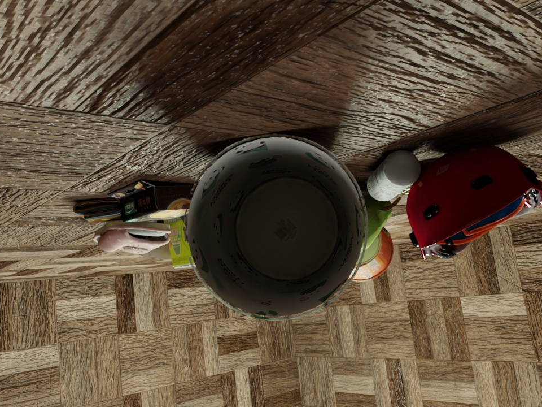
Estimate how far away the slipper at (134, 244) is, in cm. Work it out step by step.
Edge pixels: (93, 235), (169, 240)
Physical size parallel to the image plane ≈ 15.2 cm
Size in the image = √((169 - 93)² + (240 - 235)²) = 76 px
Focal length ≈ 520 px
Distance = focal length × physical size / size in the image = 520 × 15.2 / 76 = 104.0 cm
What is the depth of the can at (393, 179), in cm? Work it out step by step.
Edge pixels: (414, 154), (374, 199)
Physical size parallel to the image plane ≈ 10.0 cm
Size in the image = √((414 - 374)² + (199 - 154)²) = 60 px
Distance = focal length × physical size / size in the image = 520 × 10.0 / 60 = 86.7 cm
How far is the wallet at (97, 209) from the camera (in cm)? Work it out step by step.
Edge pixels: (73, 211), (120, 207)
Physical size parallel to the image plane ≈ 8.7 cm
Size in the image = √((120 - 73)² + (211 - 207)²) = 47 px
Distance = focal length × physical size / size in the image = 520 × 8.7 / 47 = 96.3 cm
